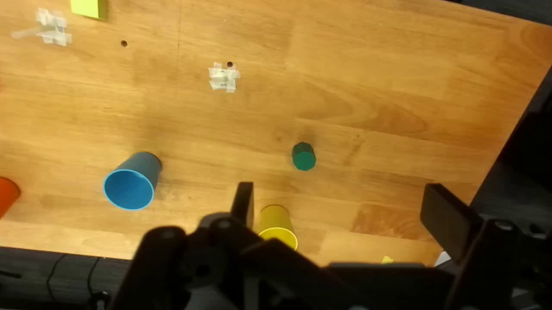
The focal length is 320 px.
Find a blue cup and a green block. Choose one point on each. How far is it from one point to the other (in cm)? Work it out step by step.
Blue cup: pixel (131, 182), depth: about 55.6 cm
Green block: pixel (303, 156), depth: about 53.7 cm
Difference in the image plane: about 30.5 cm
Depth difference = 55.6 - 53.7 = 1.9 cm
Distance = sqrt(difference in the image plane^2 + depth difference^2) = sqrt(30.5^2 + 1.9^2) = 30.6 cm
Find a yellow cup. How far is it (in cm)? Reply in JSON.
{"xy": [274, 224], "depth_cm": 55.5}
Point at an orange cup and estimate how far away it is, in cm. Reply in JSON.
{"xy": [10, 193], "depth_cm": 56.1}
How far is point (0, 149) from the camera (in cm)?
54.5
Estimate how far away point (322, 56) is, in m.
0.499
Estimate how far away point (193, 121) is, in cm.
53.9
